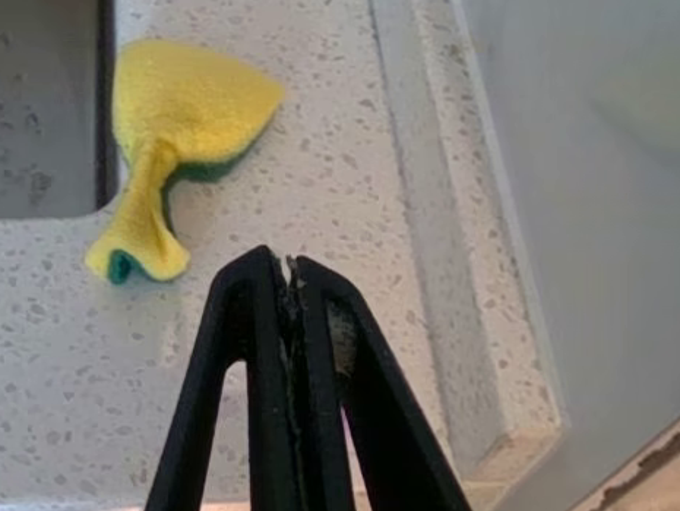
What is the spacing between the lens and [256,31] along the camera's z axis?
344 millimetres

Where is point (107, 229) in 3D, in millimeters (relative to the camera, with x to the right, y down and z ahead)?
(-67, -8, 266)

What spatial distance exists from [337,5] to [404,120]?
7.0cm

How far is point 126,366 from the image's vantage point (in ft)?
0.854

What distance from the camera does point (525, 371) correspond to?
0.237 metres

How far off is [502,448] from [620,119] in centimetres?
8.1

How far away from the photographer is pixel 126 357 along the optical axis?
0.859 feet

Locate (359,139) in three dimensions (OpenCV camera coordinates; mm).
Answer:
(5, -37, 317)

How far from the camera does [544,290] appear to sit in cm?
24.1

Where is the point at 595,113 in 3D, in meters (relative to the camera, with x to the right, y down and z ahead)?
(0.055, -0.031, 0.221)

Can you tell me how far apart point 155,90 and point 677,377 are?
0.177 m

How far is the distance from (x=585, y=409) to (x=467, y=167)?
0.075 metres

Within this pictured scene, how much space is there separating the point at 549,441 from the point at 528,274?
4.2cm

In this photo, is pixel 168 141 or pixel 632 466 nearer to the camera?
pixel 632 466

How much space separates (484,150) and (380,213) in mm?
47

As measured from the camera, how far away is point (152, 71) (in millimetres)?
302

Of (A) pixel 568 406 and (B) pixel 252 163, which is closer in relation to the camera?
(A) pixel 568 406

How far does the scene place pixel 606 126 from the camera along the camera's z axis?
8.57 inches

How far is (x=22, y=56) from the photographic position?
611 millimetres

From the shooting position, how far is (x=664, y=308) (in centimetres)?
19.8
